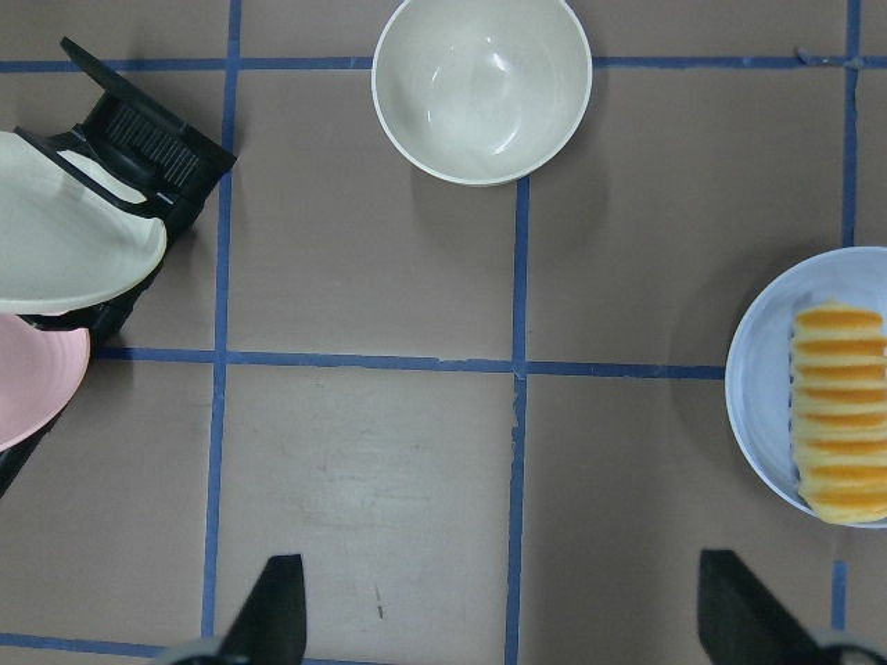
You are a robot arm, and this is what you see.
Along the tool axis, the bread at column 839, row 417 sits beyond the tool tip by twenty-seven centimetres.
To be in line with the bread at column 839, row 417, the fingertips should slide twenty-five centimetres right.
